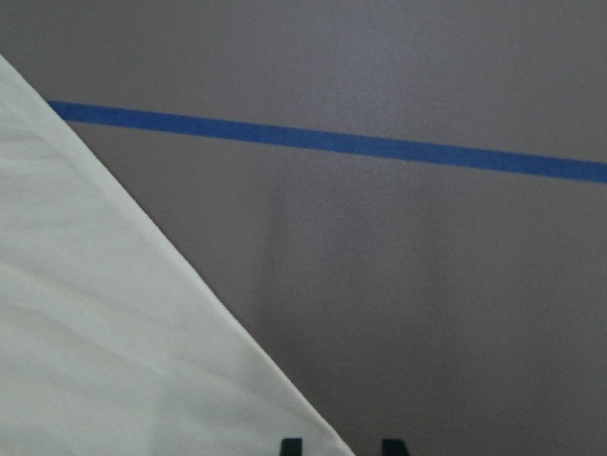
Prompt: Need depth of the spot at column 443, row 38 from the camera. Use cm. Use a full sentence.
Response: From the viewpoint of this photo, the spot at column 443, row 38 is 22.3 cm away.

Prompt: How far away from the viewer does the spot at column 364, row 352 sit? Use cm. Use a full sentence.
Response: The spot at column 364, row 352 sits 17.1 cm from the camera.

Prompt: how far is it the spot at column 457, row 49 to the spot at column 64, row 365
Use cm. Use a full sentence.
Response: The vector from the spot at column 457, row 49 to the spot at column 64, row 365 has a length of 22.7 cm.

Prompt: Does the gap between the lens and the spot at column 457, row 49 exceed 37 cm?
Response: No.

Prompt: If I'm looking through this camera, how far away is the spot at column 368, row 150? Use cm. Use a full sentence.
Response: The range from the camera to the spot at column 368, row 150 is 20.2 cm.

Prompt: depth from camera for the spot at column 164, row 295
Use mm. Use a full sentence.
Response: The spot at column 164, row 295 appears at a camera distance of 179 mm.

